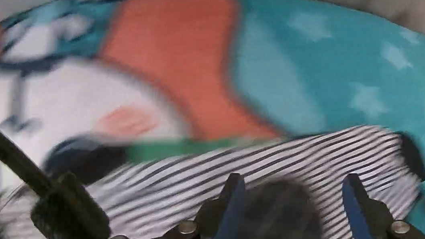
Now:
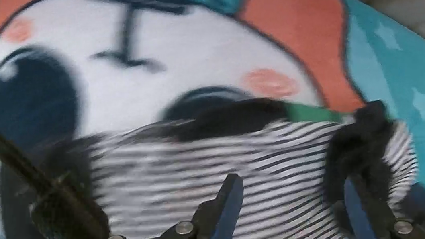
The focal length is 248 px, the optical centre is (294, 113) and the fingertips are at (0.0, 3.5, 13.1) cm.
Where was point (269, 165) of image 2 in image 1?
[124, 213]
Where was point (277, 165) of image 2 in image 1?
[135, 211]
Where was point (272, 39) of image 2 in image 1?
[132, 70]
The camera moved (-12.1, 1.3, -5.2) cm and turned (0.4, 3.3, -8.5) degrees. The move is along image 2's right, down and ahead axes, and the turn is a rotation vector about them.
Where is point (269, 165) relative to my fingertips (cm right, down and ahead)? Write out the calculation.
Same point in image 1: (124, 213)
Lens distortion: too large to triangulate
Estimated depth ≈ 17.0 cm
Right of the camera = (x - centre x) · depth / focal length = (269 - 294) · 17.0 / 248 = -1.7 cm
Down from the camera = (y - centre y) · depth / focal length = (165 - 113) · 17.0 / 248 = 3.6 cm
Offset = (right, down, depth) - fingertips = (-1.7, 3.6, 17.0) - (0.0, 3.5, 13.1) = (-1.7, 0.1, 3.9) cm
Is that point where the fingertips would close? no
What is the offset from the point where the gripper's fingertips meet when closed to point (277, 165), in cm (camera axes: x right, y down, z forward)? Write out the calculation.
Same point in image 1: (135, 211)
Lens distortion: too large to triangulate
Estimated depth ≈ 17.3 cm
Right of the camera = (x - centre x) · depth / focal length = (277 - 294) · 17.3 / 248 = -1.2 cm
Down from the camera = (y - centre y) · depth / focal length = (165 - 113) · 17.3 / 248 = 3.6 cm
Offset = (right, down, depth) - fingertips = (-1.2, 3.6, 17.3) - (0.0, 3.5, 13.1) = (-1.2, 0.1, 4.2) cm
Is that point where the fingertips would close? no
